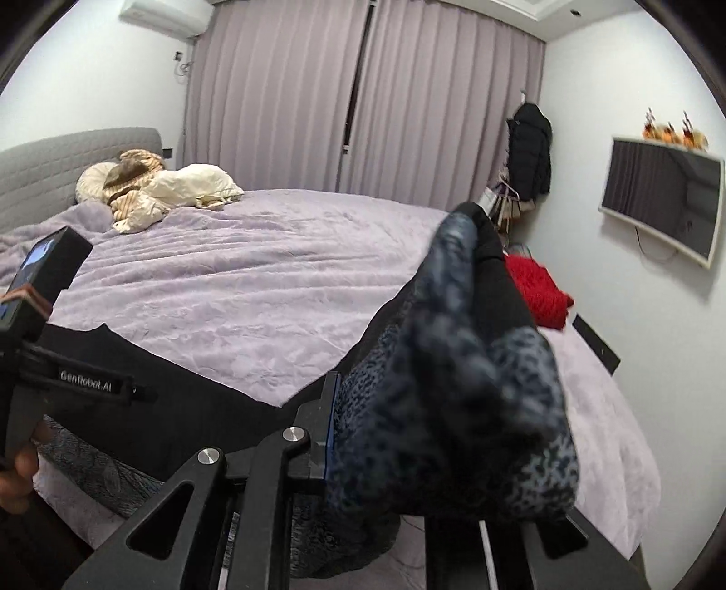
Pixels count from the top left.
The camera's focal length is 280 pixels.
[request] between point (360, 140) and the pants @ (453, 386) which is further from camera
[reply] point (360, 140)
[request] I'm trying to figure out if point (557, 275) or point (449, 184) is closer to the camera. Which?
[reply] point (557, 275)
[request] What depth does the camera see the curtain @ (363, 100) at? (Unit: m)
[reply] 1.5
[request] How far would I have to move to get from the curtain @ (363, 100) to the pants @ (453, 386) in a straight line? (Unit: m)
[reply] 2.0
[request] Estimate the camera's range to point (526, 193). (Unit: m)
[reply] 1.5
